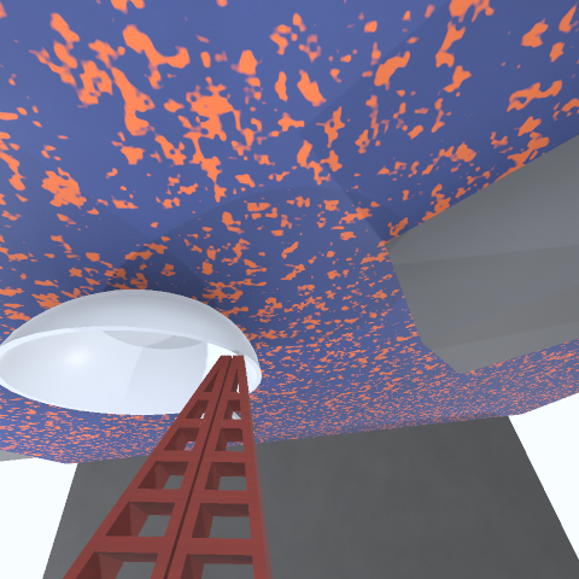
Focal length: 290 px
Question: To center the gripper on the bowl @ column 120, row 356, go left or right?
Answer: left

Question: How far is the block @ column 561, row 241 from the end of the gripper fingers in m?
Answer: 0.139

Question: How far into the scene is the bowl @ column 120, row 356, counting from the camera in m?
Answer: 0.191

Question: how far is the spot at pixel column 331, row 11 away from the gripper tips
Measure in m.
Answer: 0.130

